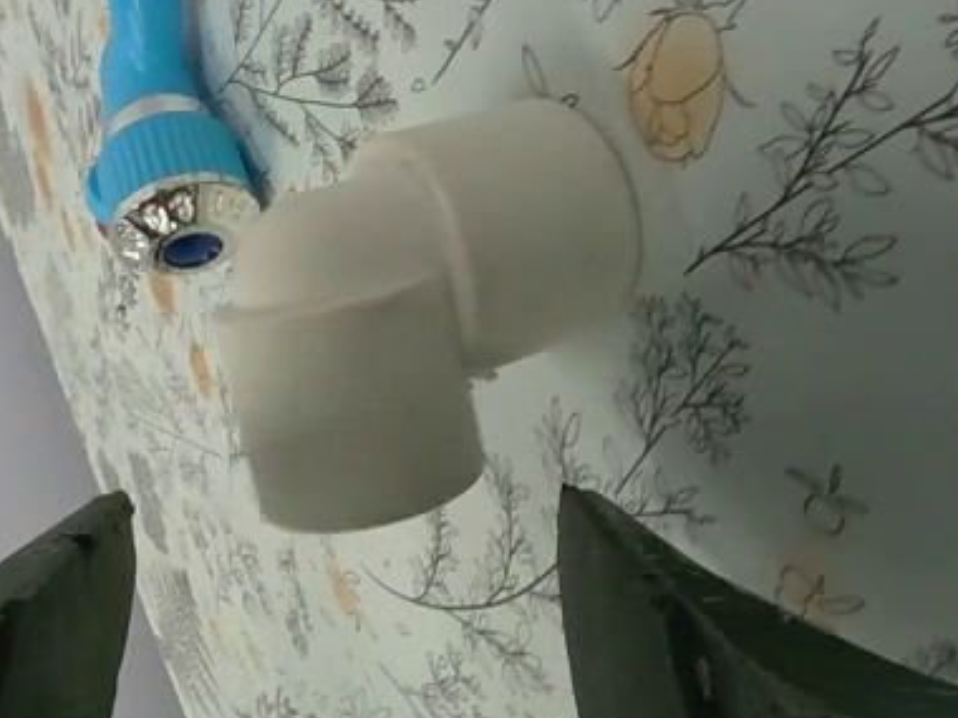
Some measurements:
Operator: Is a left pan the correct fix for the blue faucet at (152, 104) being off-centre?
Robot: yes
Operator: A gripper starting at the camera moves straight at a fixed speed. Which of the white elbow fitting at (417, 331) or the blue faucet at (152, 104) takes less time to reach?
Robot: the white elbow fitting
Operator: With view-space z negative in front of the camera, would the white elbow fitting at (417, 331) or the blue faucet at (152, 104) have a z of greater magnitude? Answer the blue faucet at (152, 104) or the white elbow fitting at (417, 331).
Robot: the blue faucet
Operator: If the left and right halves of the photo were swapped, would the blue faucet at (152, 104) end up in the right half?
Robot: yes
